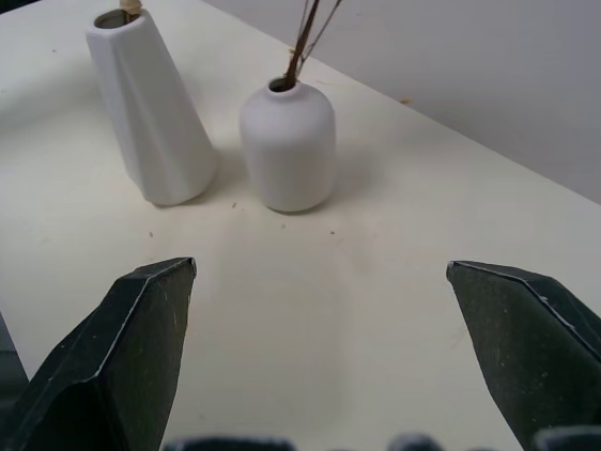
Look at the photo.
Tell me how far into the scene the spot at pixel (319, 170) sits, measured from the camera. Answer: approx. 0.311 m
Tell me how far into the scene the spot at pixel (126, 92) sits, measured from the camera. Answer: approx. 0.283 m
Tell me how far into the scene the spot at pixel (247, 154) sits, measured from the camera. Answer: approx. 0.321 m
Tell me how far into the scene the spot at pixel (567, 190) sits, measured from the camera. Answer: approx. 0.351 m
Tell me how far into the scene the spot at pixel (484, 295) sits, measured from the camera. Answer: approx. 0.089 m
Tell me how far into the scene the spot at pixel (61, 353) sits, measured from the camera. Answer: approx. 0.060 m
